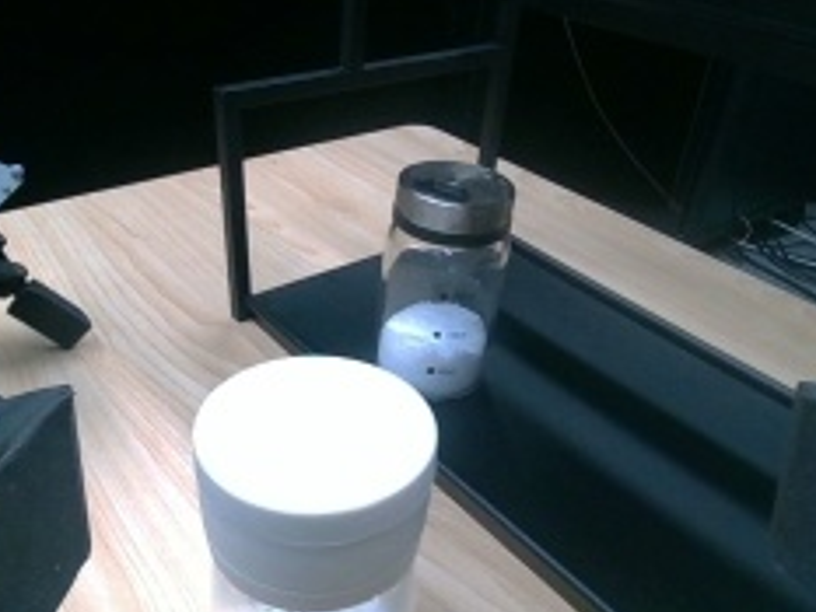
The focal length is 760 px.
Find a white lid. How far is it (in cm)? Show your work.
Pixel: (313, 428)
Edge pixels: (315, 358), (315, 610)
Size in the image = 610 - 358 = 252 px
True size ≈ 5.3 cm
Depth = focal length * true size / size in the image = 760 * 5.3 / 252 = 16.0 cm
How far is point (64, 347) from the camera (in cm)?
39.8
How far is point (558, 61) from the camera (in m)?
1.800
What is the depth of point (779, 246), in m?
2.154
